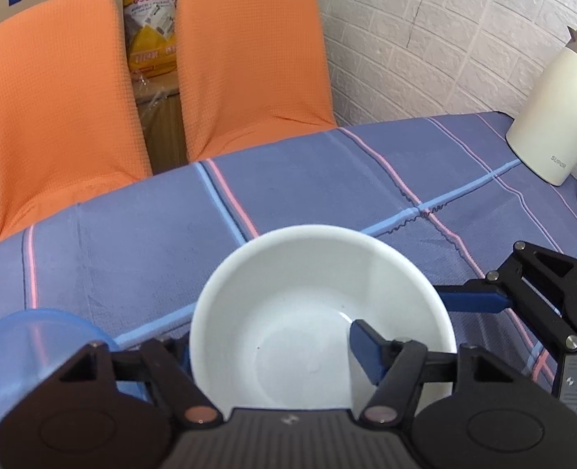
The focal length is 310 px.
**Question:** please estimate depth for point (407, 190)
Write numbers in words.
**Answer:** twenty-five centimetres

**Question:** please estimate depth for point (446, 286)
Write numbers in words.
**Answer:** fifteen centimetres

**Question:** please estimate depth for point (262, 174)
Write numbers in words.
**Answer:** twenty-four centimetres

**Question:** please estimate depth for point (139, 43)
Write numbers in words.
**Answer:** sixty-eight centimetres

**Question:** please estimate depth for point (150, 354)
Write numbers in words.
**Answer:** eight centimetres

**Question:** please estimate depth for point (213, 319)
Write numbers in words.
**Answer:** eleven centimetres

**Question:** From this vantage point, how far off is point (203, 198)? Write numbers in words.
**Answer:** twenty-one centimetres

**Question:** how far point (150, 354) from point (213, 319)
Write numbers in words.
**Answer:** three centimetres

